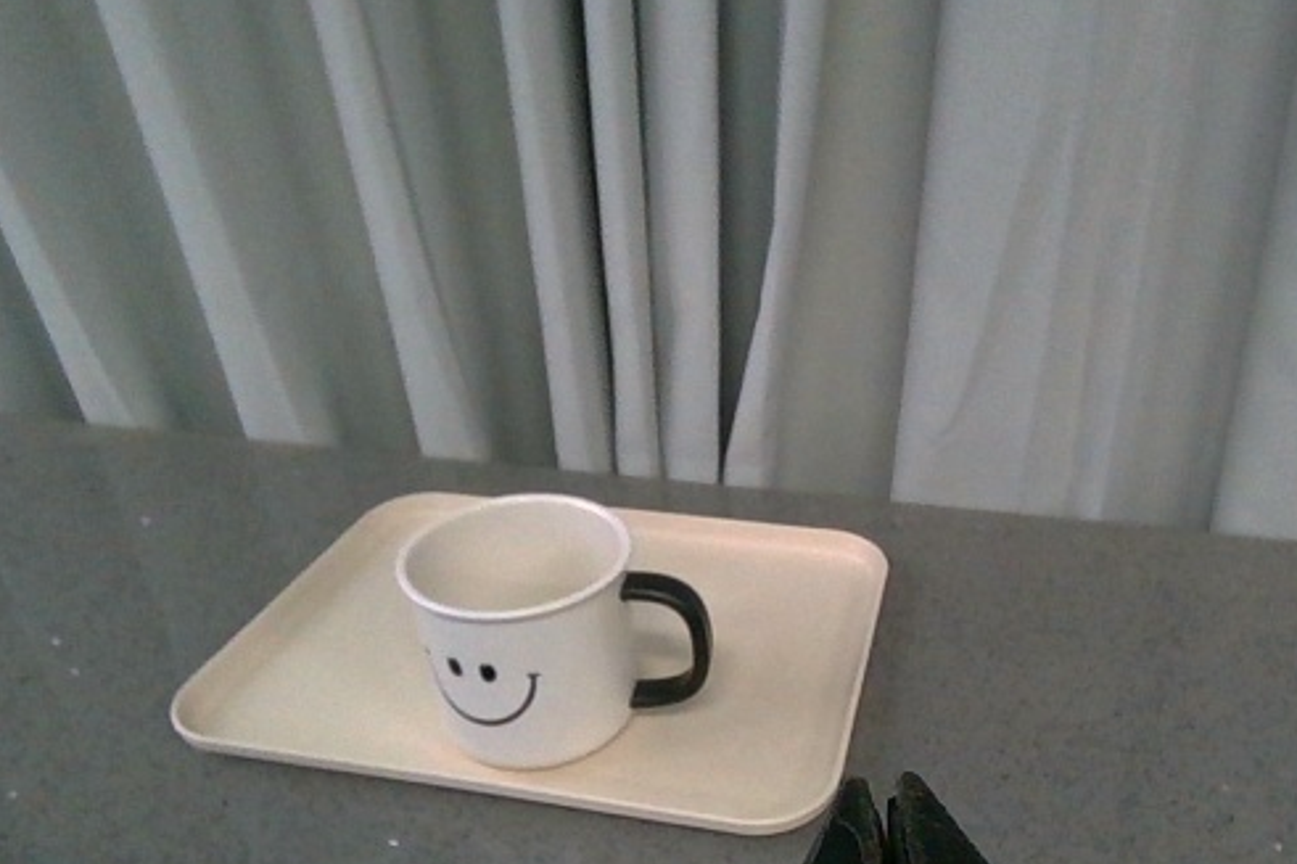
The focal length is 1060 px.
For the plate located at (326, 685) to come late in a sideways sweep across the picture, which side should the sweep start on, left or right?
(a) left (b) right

b

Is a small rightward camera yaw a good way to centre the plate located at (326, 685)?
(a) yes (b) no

b

